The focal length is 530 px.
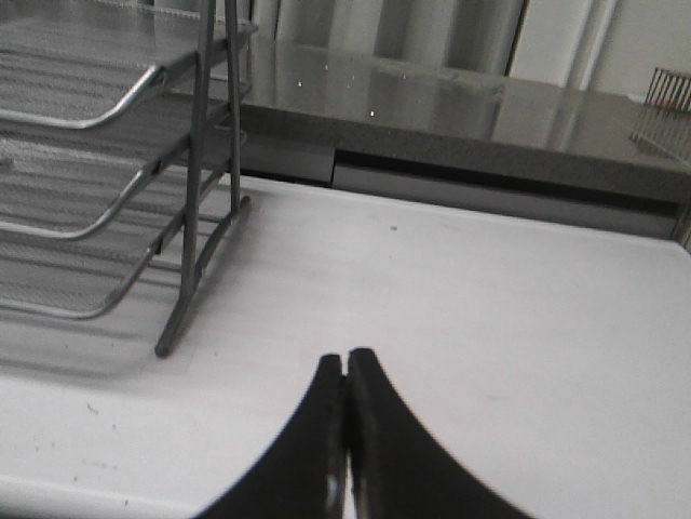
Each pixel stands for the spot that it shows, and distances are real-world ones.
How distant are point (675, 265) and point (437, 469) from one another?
69.4 cm

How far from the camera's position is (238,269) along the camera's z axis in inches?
19.65

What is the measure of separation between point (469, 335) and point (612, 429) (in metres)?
0.125

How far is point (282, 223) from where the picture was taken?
1.964 feet

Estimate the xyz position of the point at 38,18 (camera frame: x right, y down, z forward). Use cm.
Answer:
(-31.5, -23.6, 55.5)

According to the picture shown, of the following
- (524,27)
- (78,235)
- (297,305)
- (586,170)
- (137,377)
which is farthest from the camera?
(524,27)

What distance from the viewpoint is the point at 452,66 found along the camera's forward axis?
4.019 feet

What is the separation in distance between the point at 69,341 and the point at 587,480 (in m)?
0.360

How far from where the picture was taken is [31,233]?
1.004 ft

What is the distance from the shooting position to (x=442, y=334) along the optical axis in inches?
17.89

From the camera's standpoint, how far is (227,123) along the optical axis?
0.522m

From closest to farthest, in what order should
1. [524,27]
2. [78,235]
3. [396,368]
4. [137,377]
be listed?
[78,235] < [137,377] < [396,368] < [524,27]

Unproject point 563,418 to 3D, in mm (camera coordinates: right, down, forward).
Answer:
(158, 123, 383)

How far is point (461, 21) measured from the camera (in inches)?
46.51

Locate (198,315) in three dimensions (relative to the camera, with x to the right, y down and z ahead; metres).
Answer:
(-0.116, 0.055, 0.429)

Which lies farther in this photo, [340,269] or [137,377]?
[340,269]

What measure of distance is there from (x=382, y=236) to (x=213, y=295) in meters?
0.222

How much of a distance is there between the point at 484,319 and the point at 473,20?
913 mm

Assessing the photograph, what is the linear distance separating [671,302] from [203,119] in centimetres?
50.1

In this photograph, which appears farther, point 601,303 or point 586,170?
point 586,170

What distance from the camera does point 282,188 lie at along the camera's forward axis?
68.3 centimetres

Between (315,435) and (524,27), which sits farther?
(524,27)

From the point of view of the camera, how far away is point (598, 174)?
0.664m
